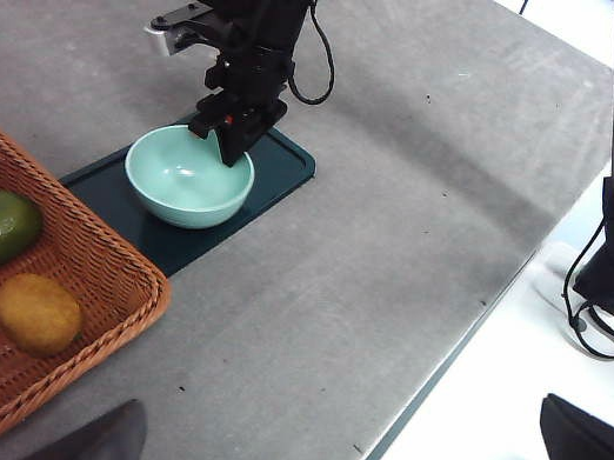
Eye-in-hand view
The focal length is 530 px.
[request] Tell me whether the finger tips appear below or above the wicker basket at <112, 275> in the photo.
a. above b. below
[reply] b. below
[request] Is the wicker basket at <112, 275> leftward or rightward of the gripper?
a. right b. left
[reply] b. left
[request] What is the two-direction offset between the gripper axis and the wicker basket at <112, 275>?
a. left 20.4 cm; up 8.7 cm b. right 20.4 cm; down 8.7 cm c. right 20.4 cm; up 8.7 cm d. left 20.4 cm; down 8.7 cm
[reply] d. left 20.4 cm; down 8.7 cm
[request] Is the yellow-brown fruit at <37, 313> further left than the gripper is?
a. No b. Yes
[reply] b. Yes
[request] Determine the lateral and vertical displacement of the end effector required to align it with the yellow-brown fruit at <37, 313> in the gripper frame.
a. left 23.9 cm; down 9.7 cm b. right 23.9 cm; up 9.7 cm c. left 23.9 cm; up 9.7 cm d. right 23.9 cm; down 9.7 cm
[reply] a. left 23.9 cm; down 9.7 cm
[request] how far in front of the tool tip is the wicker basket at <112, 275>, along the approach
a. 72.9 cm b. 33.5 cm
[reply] b. 33.5 cm
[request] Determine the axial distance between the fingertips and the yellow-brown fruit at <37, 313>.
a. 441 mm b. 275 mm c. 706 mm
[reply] b. 275 mm
